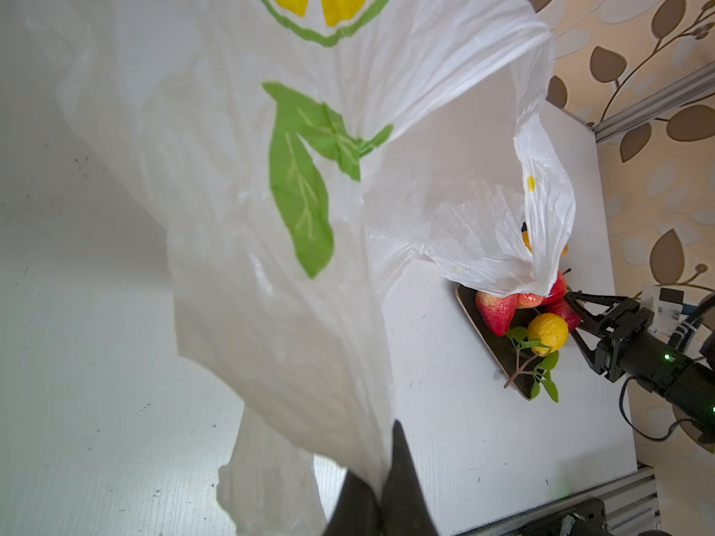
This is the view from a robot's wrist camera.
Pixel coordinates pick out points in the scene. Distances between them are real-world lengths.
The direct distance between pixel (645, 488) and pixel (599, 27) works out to 32.1 inches.
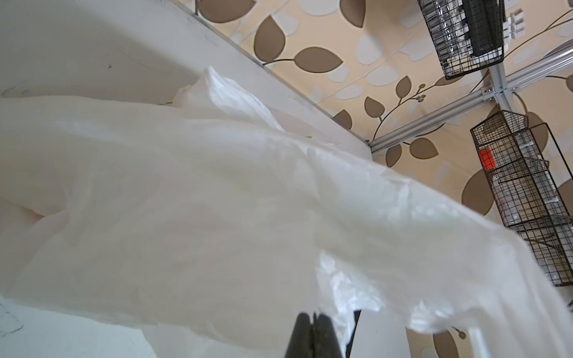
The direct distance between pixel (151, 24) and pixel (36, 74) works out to 6.8 inches.
